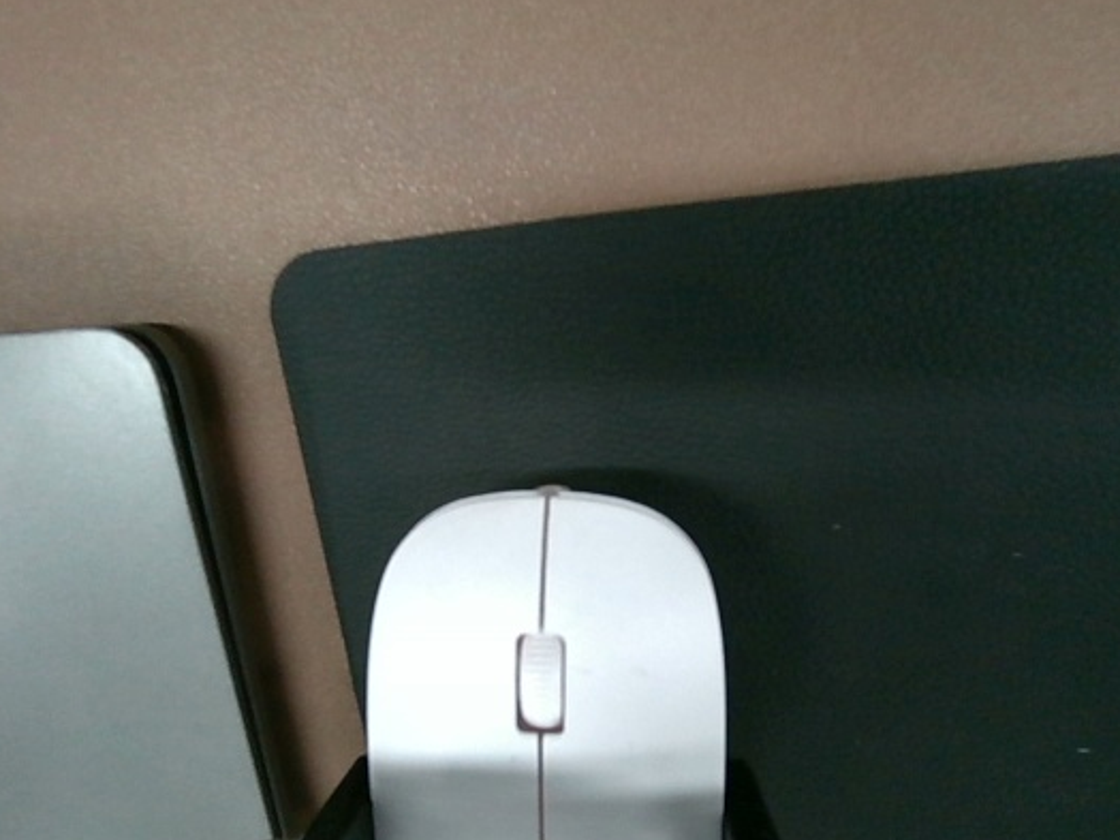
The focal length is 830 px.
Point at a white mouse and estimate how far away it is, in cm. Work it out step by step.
Position in the image: (546, 655)
Opposite edges: (368, 752), (723, 752)
Apparent size = 723 − 368 = 355 px
True size ≈ 5.7 cm
Distance from the camera = focal length × true size ÷ apparent size = 830 × 5.7 ÷ 355 = 13.3 cm
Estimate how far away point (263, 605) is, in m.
0.167
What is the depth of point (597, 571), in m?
0.129
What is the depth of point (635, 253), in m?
0.140
